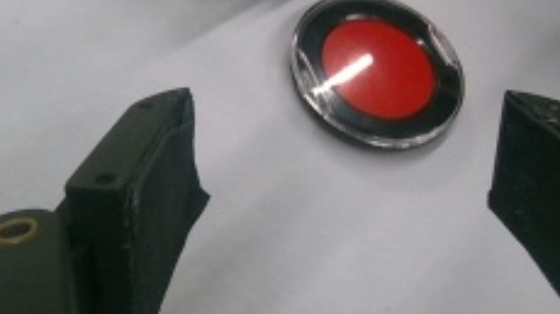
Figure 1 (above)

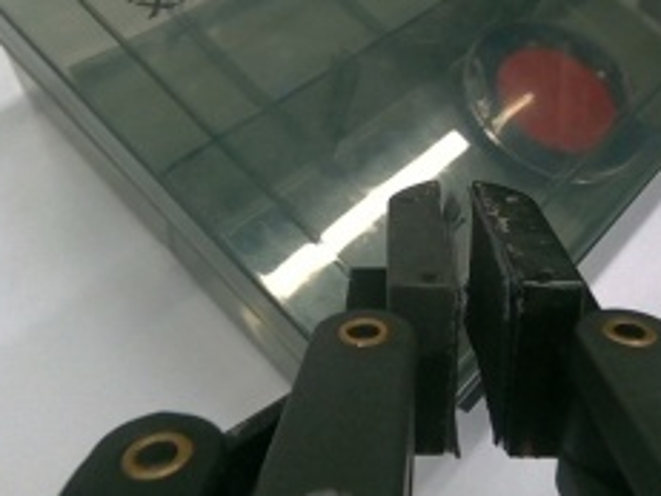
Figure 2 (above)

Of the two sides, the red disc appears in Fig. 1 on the right.
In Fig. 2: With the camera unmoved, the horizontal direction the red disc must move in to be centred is left.
